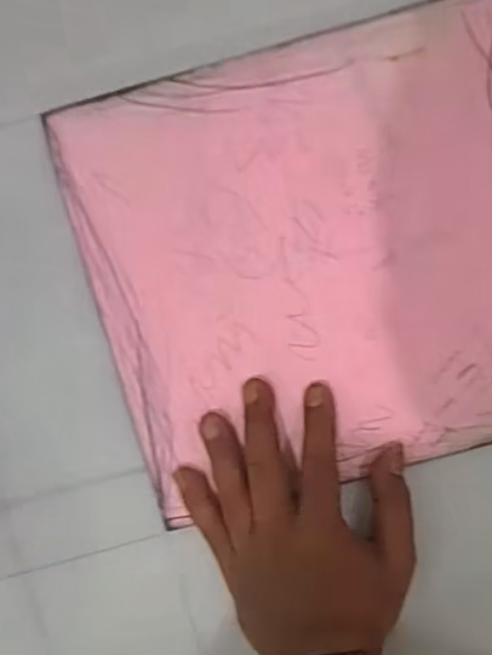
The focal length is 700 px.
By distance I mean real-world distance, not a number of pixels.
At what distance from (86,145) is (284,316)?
141mm

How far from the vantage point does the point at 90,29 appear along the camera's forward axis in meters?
0.45

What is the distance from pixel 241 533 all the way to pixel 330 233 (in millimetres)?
172

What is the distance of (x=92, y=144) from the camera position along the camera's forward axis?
416 millimetres

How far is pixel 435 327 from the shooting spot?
38.4 centimetres

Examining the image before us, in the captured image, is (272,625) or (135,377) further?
(135,377)

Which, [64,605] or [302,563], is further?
[64,605]

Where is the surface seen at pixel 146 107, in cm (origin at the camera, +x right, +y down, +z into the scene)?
(-5.1, -11.6, 41.3)

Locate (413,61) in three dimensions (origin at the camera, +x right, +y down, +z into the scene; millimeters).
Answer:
(91, -141, 389)

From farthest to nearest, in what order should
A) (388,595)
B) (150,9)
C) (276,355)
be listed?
(150,9) → (276,355) → (388,595)

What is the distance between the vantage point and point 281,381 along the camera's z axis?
396mm

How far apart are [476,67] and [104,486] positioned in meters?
0.32

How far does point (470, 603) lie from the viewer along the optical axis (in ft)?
1.35

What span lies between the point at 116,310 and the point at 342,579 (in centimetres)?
19.2

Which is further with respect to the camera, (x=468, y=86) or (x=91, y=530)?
(x=91, y=530)

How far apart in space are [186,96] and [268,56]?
0.05 m

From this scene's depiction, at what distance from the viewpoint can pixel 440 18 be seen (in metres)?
0.39

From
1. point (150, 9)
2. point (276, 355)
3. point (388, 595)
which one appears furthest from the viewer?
point (150, 9)

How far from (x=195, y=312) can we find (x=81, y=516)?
0.459 feet

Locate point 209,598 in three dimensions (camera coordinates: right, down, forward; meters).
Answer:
(-0.022, 0.159, 0.401)

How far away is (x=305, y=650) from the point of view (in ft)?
1.14

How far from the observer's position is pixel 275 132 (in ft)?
1.32

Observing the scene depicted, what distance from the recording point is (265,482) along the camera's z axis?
36.4 cm
